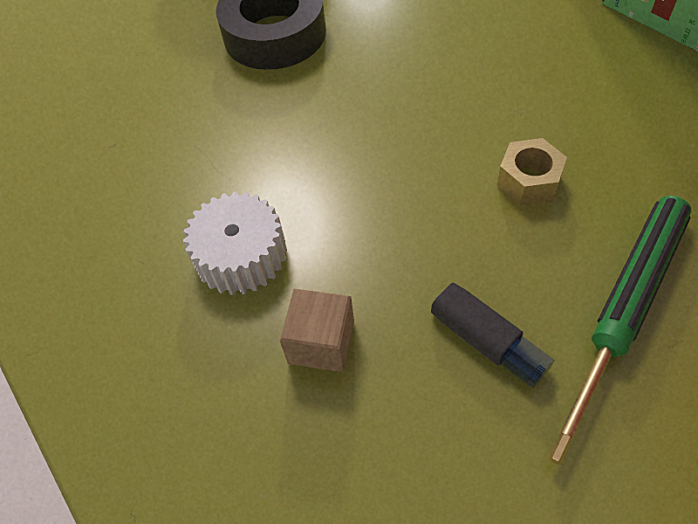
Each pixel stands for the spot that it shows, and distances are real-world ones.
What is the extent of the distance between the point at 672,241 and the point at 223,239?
0.181 meters

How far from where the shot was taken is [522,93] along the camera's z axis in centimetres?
33.6

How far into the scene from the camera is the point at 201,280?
11.34 inches

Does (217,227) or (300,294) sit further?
(217,227)

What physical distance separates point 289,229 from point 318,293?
0.179 ft

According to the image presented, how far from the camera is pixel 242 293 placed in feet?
0.930

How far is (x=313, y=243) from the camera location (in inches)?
11.63

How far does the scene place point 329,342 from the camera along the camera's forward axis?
9.60 inches

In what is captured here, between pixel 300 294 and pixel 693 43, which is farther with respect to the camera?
pixel 693 43

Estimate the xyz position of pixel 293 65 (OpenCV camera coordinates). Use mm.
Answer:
(-30, -105, 358)

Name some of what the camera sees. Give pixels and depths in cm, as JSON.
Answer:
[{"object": "gear", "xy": [236, 243], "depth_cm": 27.5}]

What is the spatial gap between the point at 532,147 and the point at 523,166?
0.041ft

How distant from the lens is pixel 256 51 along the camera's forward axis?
34.9 centimetres

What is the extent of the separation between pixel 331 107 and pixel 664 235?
0.166 meters

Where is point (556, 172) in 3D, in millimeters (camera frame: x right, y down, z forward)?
(90, -39, 290)

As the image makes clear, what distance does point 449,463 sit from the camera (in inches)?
9.45

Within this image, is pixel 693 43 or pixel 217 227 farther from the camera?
pixel 693 43

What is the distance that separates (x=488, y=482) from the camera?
236 mm
